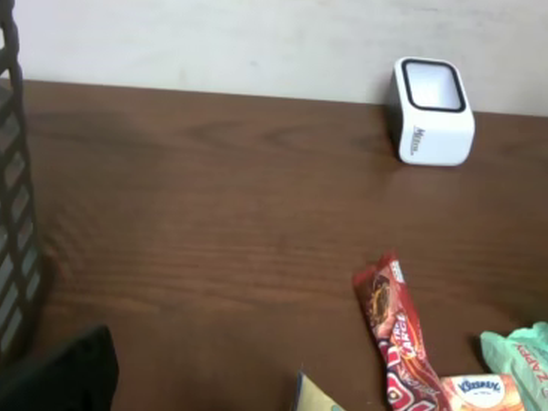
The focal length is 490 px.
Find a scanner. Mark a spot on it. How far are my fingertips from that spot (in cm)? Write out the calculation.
Where the fingertips would meet: at (340, 353), depth ≈ 9.5 cm
Scanner: at (433, 112), depth ≈ 54.7 cm
Ahead = object depth − fingertip depth = 54.7 − 9.5 = 45.2 cm
Right of the fingertips ≈ 10.0 cm
Down from the fingertips ≈ -11.2 cm
Distance = √(ahead² + right² + down²) = √(45.2² + 10.0² + (-11.2)²) = 47.6 cm
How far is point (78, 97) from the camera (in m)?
0.568
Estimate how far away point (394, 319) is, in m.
0.352
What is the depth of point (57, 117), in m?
0.531
